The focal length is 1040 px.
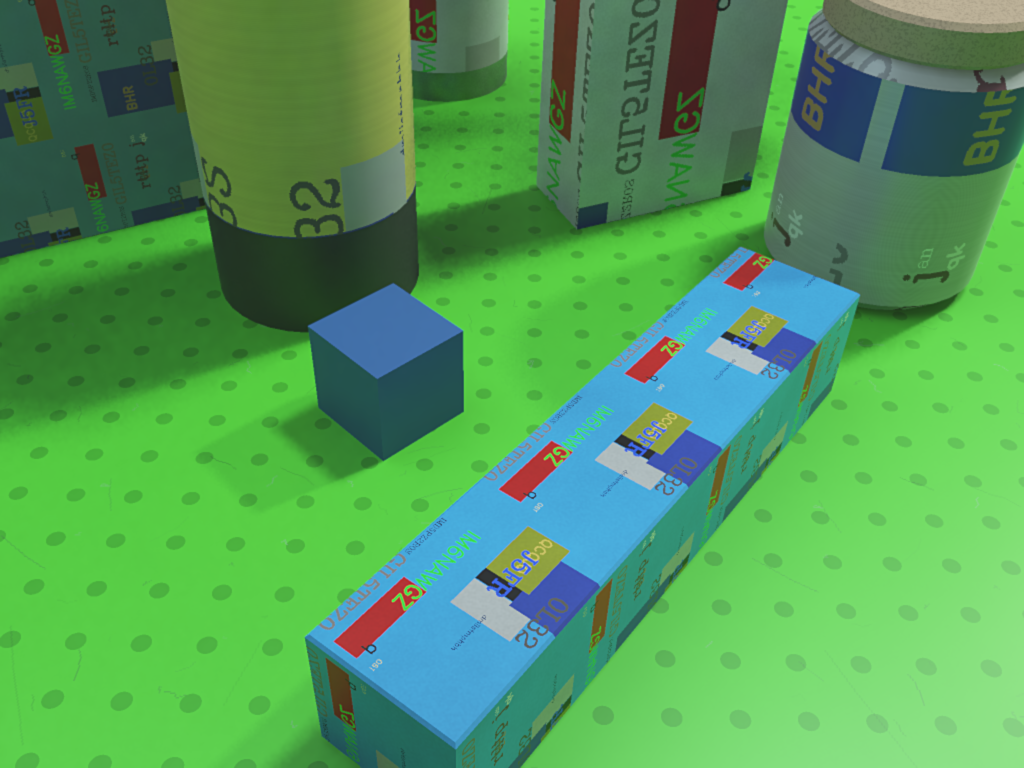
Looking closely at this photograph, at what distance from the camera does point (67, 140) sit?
15.34 inches

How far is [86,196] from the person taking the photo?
0.406 meters

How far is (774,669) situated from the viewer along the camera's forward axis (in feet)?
0.893

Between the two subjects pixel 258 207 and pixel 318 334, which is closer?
pixel 318 334

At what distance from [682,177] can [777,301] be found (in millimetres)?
128

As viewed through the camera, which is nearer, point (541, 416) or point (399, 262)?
point (541, 416)

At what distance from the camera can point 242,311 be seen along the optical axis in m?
0.379

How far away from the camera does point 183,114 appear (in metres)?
0.406

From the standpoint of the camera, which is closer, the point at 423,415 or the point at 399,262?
the point at 423,415

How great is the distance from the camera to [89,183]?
0.403 m

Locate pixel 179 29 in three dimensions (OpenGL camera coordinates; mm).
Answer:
(-101, 108, -316)

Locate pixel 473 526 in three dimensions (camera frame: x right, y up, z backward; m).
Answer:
(-0.009, -0.034, -0.251)

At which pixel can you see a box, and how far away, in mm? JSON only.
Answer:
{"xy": [577, 529], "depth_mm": 251}

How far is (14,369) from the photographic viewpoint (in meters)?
0.355

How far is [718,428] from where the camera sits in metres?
0.280

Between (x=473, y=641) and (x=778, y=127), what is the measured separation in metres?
0.361

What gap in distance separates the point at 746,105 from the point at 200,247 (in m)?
0.229

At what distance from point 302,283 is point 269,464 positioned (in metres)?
0.070
